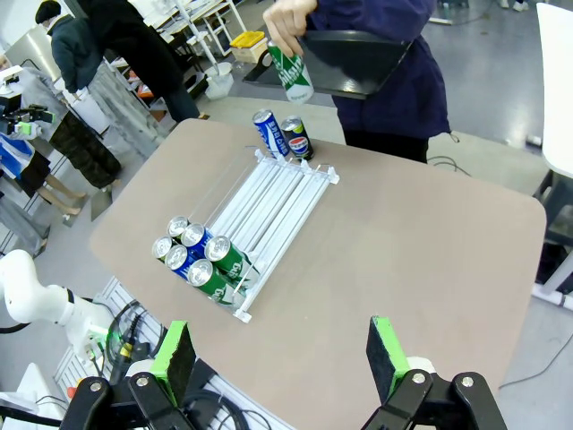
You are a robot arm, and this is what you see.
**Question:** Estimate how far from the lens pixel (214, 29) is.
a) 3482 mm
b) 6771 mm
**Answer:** a)

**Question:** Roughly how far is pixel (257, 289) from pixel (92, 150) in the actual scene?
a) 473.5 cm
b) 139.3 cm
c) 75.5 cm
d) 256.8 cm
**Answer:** d)

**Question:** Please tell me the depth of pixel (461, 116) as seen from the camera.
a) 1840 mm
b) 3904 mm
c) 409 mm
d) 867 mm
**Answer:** a)

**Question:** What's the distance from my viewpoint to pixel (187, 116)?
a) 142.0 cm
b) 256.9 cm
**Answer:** b)

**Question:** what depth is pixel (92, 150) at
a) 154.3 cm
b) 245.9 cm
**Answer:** b)

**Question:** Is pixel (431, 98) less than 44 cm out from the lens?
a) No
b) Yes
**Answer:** a)

